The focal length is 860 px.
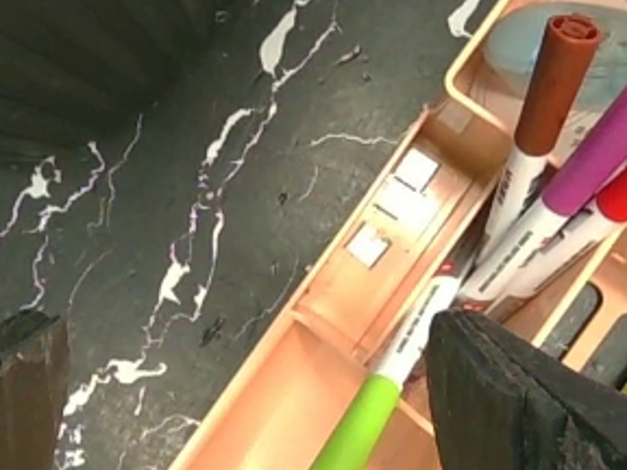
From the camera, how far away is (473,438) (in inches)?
4.81

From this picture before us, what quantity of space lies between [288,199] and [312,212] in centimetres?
1.1

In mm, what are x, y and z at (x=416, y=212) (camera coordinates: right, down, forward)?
(38, -9, 317)

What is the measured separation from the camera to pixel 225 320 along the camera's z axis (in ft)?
1.087

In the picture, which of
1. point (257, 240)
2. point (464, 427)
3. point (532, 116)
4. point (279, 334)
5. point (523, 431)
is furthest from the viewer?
point (257, 240)

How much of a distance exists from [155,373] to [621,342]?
0.575 ft

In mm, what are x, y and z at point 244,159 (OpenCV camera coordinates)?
(-27, -29, 332)

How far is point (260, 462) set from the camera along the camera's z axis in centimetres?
30.3

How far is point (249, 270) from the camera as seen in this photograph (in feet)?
1.087

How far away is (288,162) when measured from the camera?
0.331 metres

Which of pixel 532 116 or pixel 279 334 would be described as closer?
pixel 532 116

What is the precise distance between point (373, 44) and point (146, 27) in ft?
0.363

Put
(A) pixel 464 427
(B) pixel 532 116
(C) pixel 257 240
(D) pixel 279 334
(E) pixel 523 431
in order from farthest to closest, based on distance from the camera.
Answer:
(C) pixel 257 240
(D) pixel 279 334
(B) pixel 532 116
(A) pixel 464 427
(E) pixel 523 431

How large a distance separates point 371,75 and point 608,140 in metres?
0.130

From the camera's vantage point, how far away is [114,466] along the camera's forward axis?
0.332 m

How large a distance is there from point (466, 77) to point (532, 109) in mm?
66

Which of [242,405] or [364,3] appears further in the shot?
[364,3]

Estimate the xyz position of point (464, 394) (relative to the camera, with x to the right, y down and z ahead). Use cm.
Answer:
(2.2, 2.3, 12.7)

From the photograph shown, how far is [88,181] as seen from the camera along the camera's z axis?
1.096 feet

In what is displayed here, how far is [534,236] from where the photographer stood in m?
0.245

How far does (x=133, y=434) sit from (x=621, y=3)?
0.764ft

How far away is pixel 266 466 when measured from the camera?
0.303 meters
